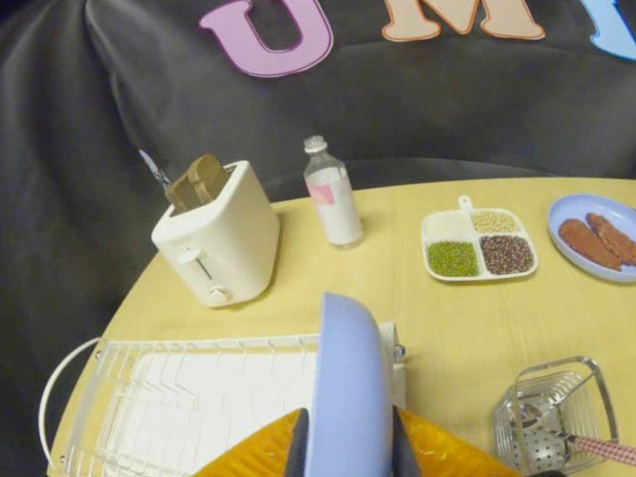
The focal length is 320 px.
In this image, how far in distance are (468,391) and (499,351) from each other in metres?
0.065

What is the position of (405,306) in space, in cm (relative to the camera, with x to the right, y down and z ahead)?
(10.9, 9.7, 38.2)

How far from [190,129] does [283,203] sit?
39.1 cm

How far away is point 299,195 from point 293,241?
36.1 cm

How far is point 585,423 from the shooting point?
17.3 cm

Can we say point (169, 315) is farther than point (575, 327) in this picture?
Yes

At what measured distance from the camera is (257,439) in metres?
0.097

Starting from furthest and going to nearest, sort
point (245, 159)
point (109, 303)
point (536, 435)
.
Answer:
point (245, 159) > point (109, 303) > point (536, 435)

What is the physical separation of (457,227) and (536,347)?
24.8cm

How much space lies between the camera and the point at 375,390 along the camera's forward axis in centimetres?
9.0

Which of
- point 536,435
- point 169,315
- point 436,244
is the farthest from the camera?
point 169,315

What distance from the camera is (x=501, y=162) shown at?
0.682 meters

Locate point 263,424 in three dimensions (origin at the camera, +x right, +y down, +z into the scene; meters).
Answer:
(-0.064, 0.223, 0.282)

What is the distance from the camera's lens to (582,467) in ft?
0.396

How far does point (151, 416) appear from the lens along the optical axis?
0.315 m

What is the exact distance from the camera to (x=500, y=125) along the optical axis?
2.035 ft

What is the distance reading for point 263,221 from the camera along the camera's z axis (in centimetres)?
54.0

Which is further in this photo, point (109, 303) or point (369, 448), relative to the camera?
point (109, 303)

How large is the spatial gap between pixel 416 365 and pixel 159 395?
1.105 ft

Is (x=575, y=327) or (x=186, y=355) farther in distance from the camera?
(x=186, y=355)

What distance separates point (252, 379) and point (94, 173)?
70.6 cm

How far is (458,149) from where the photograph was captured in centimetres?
70.7

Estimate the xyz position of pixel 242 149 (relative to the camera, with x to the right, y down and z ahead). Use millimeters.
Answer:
(-210, -286, 840)
